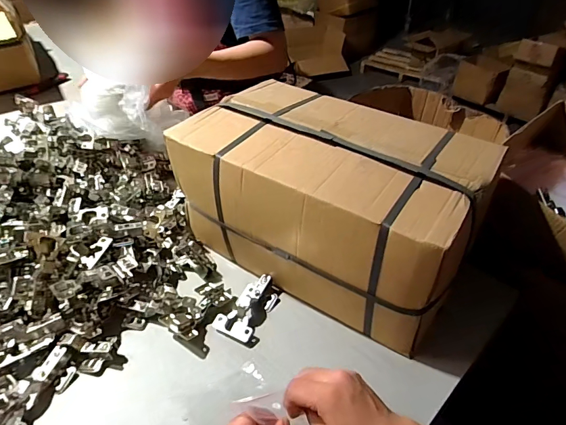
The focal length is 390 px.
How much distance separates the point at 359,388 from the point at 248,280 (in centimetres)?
30.0

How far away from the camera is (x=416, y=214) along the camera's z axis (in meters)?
0.440

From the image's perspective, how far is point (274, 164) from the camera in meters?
0.527

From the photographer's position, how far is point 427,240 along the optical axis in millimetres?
408

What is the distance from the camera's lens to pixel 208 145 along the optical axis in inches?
22.74

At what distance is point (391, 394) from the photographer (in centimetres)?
50.0

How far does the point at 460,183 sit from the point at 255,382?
371 millimetres

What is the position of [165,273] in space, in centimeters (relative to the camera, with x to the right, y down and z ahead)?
(-18.8, 9.8, 64.2)

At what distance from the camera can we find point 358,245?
469 mm

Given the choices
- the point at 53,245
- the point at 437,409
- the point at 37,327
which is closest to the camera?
the point at 437,409

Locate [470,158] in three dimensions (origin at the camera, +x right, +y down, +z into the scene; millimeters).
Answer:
(266, -76, 524)

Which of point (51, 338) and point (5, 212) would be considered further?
point (5, 212)

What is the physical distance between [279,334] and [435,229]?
28.3cm

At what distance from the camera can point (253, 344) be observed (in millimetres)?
559

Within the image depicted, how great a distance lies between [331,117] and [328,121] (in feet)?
0.064

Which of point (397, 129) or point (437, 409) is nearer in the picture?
point (437, 409)

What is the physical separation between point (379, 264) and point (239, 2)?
2.232ft

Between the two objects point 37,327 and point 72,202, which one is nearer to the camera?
point 37,327

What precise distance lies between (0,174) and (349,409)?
688 mm

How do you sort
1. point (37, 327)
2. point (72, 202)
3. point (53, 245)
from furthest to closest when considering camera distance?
point (72, 202) > point (53, 245) > point (37, 327)

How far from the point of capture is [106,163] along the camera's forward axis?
83.5cm

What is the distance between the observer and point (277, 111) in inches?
24.62

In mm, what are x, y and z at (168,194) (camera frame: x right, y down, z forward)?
(-231, -37, 805)
